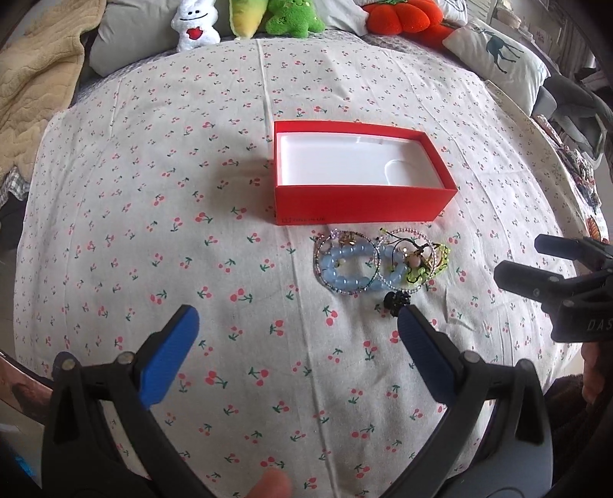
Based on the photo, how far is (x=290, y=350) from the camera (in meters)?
0.17

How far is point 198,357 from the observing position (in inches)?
6.46

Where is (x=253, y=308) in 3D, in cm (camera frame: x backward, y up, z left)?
(-18.7, -5.5, 3.5)

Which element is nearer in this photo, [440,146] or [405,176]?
[405,176]

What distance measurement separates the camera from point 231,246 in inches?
8.14

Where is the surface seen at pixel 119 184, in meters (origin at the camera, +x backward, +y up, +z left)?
(-0.239, 0.075, 0.232)

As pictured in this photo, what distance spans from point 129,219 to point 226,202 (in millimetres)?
117

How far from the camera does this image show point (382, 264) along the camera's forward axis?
0.21 metres

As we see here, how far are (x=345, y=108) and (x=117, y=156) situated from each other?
34.6 centimetres

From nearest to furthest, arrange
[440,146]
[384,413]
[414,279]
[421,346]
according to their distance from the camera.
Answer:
1. [421,346]
2. [384,413]
3. [414,279]
4. [440,146]

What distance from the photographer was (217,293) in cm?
18.9

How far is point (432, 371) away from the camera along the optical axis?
6.8 centimetres

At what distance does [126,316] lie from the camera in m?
0.17

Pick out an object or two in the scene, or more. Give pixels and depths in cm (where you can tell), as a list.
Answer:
- small black clip (394, 300): 18.4 cm
- beige blanket (34, 77)
- red box (359, 205): 20.3 cm
- cherry-print cloth (153, 229): 20.9 cm
- yellow-green bracelet (426, 268)

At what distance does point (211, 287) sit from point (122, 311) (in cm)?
9.9

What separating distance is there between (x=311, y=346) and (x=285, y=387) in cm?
3.9

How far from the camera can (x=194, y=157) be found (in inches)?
10.10
